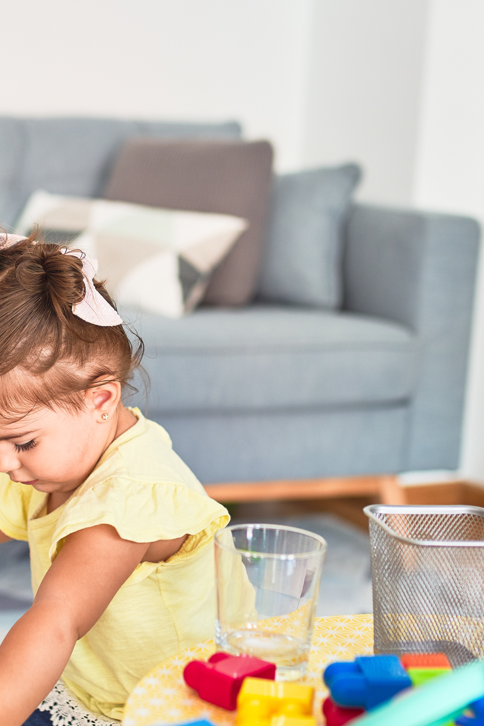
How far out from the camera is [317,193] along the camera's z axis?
8.28 ft

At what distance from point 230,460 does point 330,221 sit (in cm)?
60

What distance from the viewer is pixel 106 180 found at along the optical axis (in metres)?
2.60

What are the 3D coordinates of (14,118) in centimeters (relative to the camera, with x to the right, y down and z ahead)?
(-48, -52, 256)

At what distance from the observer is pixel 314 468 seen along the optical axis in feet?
7.52

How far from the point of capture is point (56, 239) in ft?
7.58

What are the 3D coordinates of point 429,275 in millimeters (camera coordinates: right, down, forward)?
(354, -167, 2345)

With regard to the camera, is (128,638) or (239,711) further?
(128,638)

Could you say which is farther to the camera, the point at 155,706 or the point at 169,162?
the point at 169,162

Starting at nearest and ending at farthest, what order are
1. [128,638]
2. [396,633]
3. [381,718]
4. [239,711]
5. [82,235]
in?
[381,718] < [239,711] < [396,633] < [128,638] < [82,235]

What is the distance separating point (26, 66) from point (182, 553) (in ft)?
7.11

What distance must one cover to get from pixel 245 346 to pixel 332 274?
43 centimetres

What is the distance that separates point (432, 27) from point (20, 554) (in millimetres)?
1457

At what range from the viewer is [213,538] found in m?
0.93

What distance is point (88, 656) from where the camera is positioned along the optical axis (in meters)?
1.00

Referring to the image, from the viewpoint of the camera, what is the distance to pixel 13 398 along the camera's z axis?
35.0 inches

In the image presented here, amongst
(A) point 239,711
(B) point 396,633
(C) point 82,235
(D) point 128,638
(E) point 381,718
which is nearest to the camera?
(E) point 381,718

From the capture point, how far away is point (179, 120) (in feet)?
9.78

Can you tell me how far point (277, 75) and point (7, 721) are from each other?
2.68m

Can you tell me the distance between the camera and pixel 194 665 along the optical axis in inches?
28.5

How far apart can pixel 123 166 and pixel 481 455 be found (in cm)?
103

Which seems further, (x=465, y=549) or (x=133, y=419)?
(x=133, y=419)

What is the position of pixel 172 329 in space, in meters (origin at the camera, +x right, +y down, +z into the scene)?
(-0.12, -0.06, 2.09)
